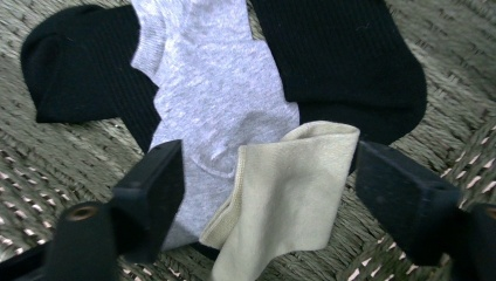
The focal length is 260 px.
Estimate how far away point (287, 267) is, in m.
0.175
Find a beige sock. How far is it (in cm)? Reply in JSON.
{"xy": [273, 220], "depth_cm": 14.2}
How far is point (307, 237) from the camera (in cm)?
15.9
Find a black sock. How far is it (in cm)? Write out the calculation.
Pixel: (349, 66)
Edge pixels: (283, 84), (404, 42)
Size in the image = sqrt((404 - 283)^2 + (84 - 42)^2) = 128 px
True size: about 7.6 cm
Distance = focal length * true size / size in the image = 260 * 7.6 / 128 = 15.4 cm
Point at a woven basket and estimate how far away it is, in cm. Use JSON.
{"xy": [66, 160], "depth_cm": 18.2}
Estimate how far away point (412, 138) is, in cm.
16.0
